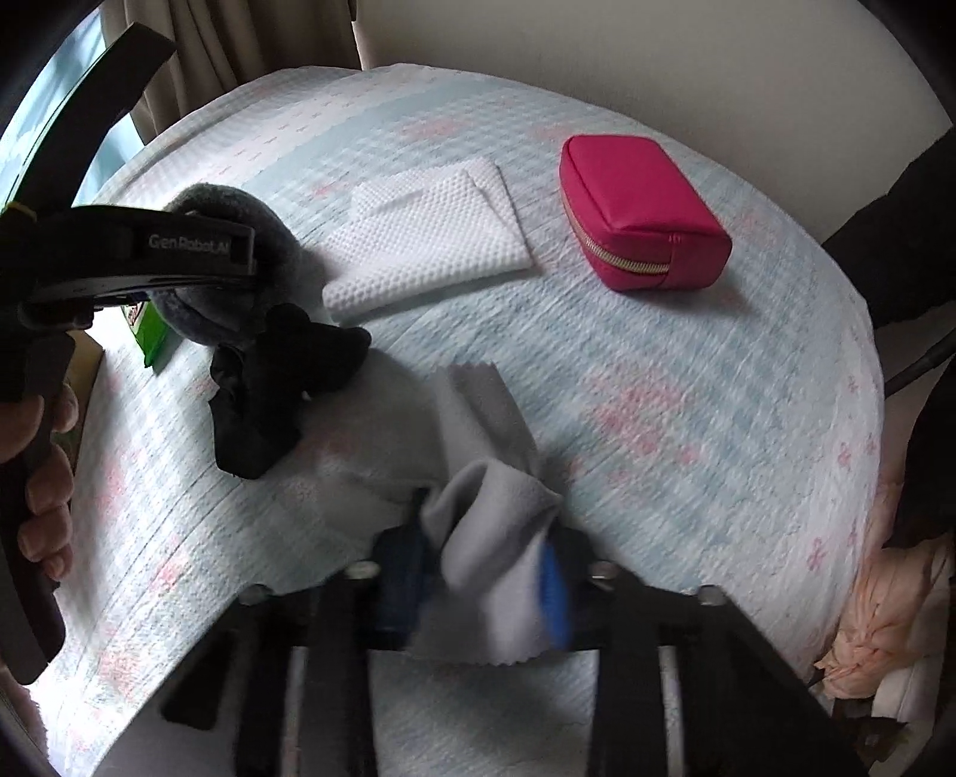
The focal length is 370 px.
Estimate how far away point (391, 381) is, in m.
0.148
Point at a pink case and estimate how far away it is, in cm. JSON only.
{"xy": [642, 225], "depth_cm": 13.2}
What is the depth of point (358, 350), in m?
0.140
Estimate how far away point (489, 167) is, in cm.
20.7
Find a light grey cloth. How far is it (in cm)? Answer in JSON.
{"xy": [489, 522], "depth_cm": 9.9}
